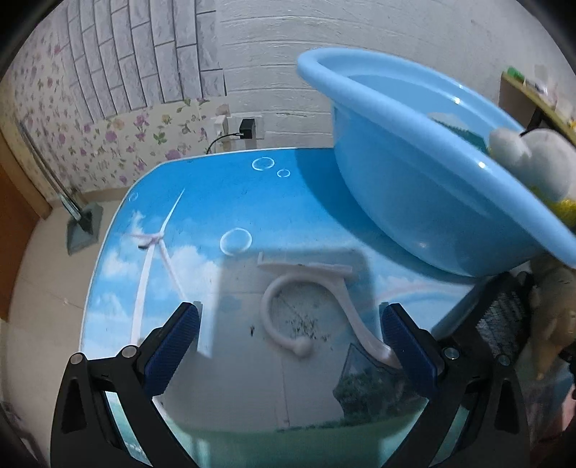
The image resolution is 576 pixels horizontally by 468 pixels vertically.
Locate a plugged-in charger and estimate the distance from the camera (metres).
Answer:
(246, 127), 0.591 metres

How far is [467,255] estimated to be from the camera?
91mm

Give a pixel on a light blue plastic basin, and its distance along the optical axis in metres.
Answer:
(414,172), 0.076 metres

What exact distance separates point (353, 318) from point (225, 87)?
0.666 m

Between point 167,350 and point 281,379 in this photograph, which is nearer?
point 167,350

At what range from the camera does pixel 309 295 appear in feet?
0.397

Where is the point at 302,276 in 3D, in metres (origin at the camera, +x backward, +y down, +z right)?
(-0.127, 0.021, 0.007)

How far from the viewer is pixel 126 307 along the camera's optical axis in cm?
11.1

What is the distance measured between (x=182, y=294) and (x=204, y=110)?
0.664m

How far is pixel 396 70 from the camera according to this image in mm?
165

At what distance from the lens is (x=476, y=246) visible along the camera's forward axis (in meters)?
0.080

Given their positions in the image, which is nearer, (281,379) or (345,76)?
(281,379)

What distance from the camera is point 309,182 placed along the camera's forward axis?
0.561ft

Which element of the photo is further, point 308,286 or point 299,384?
point 308,286

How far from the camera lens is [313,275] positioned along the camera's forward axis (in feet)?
0.418

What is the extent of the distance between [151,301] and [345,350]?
4.61 inches

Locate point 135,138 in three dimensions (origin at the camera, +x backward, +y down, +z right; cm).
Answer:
(-62.4, -38.5, -58.1)

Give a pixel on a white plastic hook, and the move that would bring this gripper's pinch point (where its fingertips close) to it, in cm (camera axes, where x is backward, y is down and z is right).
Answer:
[341,289], offset (0.8, -0.6, 3.0)

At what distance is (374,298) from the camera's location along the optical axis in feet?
0.390

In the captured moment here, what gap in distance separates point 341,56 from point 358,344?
21.8 centimetres
